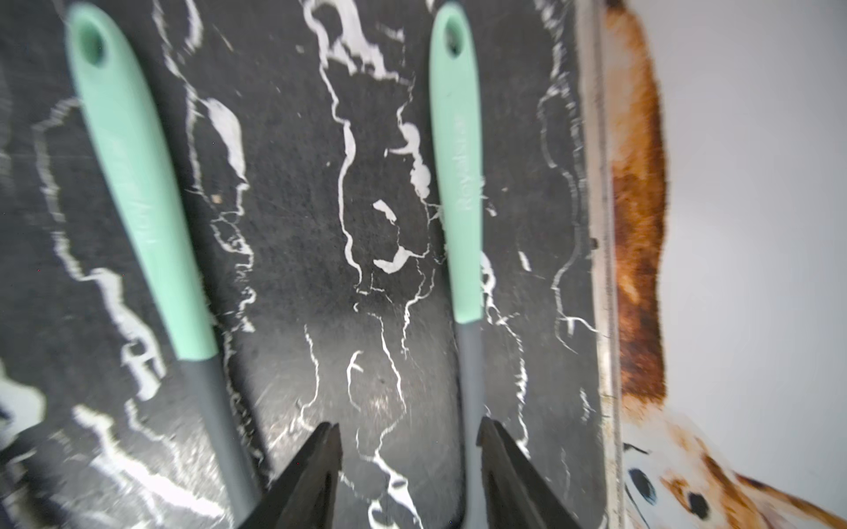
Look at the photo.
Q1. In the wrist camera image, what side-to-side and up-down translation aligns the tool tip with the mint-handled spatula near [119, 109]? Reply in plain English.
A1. 9.3 centimetres to the left and 8.8 centimetres up, then it's aligned.

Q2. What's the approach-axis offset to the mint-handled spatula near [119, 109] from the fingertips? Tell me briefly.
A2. Looks like 4.2 centimetres.

